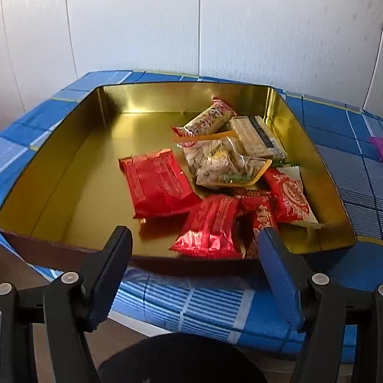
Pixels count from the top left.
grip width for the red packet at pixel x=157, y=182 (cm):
5
